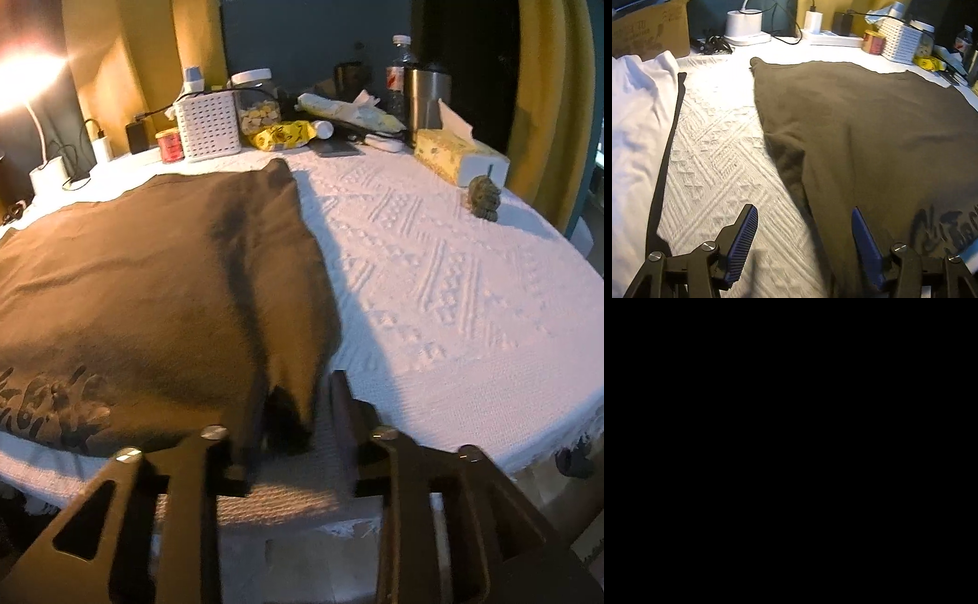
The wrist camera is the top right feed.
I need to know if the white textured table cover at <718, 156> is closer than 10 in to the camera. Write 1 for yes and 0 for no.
1
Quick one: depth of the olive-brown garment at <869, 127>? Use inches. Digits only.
8.0
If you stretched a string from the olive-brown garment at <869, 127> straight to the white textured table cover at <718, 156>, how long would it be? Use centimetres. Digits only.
16.0
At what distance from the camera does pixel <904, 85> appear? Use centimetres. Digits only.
32.0
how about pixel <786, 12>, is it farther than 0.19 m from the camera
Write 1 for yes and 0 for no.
1
